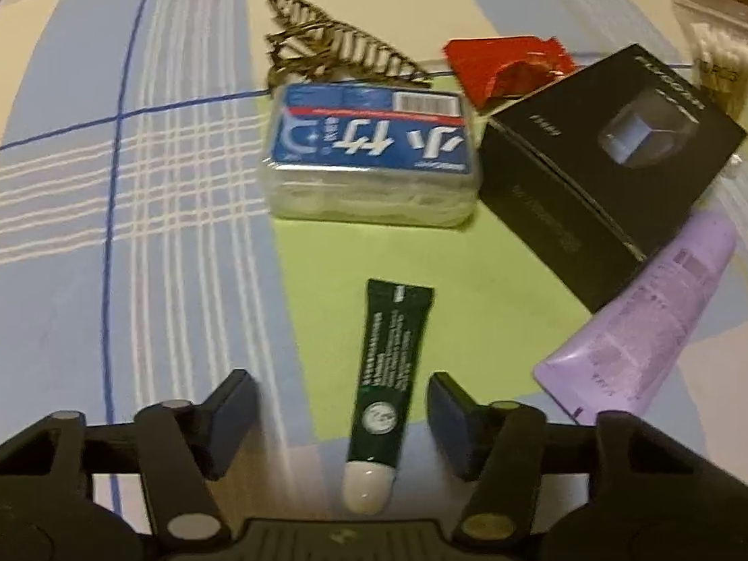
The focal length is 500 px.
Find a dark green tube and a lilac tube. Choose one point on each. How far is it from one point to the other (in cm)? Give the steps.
Dark green tube: at (386, 392), depth ≈ 16.1 cm
Lilac tube: at (643, 318), depth ≈ 16.3 cm
Gap across the image ≈ 10.0 cm
Depth gap = 16.3 - 16.1 = 0.2 cm
Total distance = √(gap across the image² + depth gap²) = √(10.0² + 0.2²) = 10.0 cm
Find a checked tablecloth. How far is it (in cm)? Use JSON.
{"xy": [49, 271], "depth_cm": 19.3}
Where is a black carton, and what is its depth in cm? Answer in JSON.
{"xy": [616, 163], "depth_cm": 16.7}
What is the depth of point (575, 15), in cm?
29.1
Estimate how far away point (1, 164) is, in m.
0.223
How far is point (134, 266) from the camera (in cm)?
19.5
